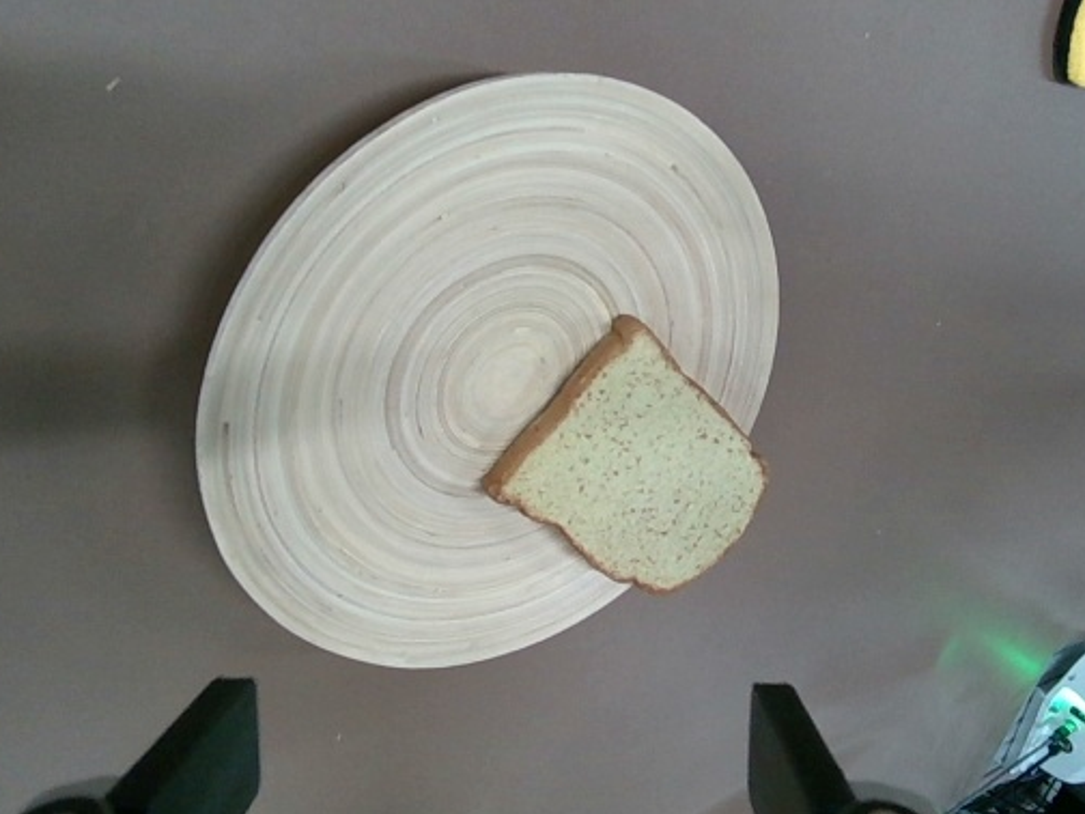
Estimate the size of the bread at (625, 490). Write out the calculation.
Physical size ≈ 10.7 cm
Opposite edges: (577, 548), (705, 394)
Apparent size = √((705 − 577)² + (548 − 394)²) = 200 px
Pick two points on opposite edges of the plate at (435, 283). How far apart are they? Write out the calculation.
Physical size ≈ 28.9 cm
Opposite edges: (284, 623), (680, 107)
Apparent size = √((680 − 284)² + (623 − 107)²) = 650 px
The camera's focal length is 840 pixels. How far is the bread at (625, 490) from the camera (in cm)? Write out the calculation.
Depth = focal length × physical size ÷ apparent size = 840 × 10.7 ÷ 200 = 44.9 cm
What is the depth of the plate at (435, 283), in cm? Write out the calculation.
Depth = focal length × physical size ÷ apparent size = 840 × 28.9 ÷ 650 = 37.3 cm
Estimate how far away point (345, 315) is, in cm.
34.6
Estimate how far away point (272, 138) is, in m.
0.320
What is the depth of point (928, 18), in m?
0.471
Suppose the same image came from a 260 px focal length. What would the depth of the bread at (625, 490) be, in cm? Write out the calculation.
Depth = focal length × physical size ÷ apparent size = 260 × 10.7 ÷ 200 = 13.9 cm
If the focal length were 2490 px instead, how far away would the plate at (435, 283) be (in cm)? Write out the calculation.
Depth = focal length × physical size ÷ apparent size = 2490 × 28.9 ÷ 650 = 110.7 cm
